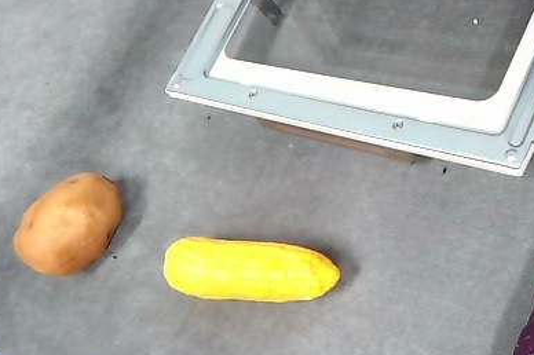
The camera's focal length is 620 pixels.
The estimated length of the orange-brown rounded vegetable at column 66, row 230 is 9.2 cm.
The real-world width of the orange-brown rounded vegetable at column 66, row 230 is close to 6.4 cm.
